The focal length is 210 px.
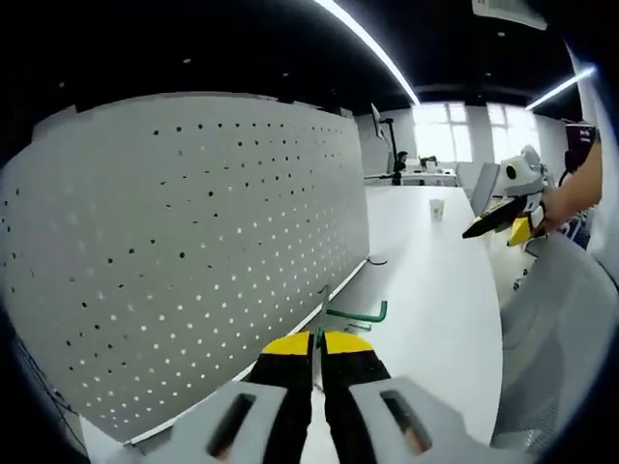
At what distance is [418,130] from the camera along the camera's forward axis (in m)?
4.484

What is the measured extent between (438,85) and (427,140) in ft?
5.445

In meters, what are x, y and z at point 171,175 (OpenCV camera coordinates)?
(-0.141, -0.061, 0.161)

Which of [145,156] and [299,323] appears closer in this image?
[145,156]

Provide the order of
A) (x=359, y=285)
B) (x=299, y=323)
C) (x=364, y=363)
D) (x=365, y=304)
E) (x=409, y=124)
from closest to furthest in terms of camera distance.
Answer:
(x=364, y=363) < (x=299, y=323) < (x=365, y=304) < (x=359, y=285) < (x=409, y=124)

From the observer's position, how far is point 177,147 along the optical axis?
16.0cm

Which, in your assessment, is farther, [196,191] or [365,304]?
[365,304]

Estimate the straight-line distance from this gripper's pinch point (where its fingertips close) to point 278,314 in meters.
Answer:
0.197

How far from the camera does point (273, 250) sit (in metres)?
0.283

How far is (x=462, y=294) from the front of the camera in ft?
1.080

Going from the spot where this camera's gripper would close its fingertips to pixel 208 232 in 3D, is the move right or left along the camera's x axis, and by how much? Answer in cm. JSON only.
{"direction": "left", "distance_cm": 11.2}

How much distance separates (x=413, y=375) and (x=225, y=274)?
0.282 m

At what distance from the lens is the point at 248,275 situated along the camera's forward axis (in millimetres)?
251

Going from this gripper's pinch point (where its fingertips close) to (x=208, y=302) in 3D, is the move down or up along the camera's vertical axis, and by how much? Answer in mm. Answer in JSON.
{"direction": "down", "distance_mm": 25}

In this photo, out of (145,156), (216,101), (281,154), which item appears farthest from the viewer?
(281,154)

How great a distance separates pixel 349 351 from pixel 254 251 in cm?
20.6

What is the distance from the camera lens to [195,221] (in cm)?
19.0

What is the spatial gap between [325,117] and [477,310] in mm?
476

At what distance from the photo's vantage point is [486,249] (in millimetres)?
459

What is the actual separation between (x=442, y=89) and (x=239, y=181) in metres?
5.754

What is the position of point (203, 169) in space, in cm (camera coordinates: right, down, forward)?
(-11.7, -7.2, 18.9)

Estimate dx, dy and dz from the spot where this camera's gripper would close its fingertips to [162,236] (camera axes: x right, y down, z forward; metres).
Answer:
(-0.145, -0.051, 0.037)

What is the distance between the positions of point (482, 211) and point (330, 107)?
4.772 metres

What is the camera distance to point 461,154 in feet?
13.463

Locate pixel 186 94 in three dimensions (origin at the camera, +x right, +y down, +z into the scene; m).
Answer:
(-1.789, -2.011, 1.934)

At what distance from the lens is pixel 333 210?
1.300 feet

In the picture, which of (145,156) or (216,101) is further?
(216,101)
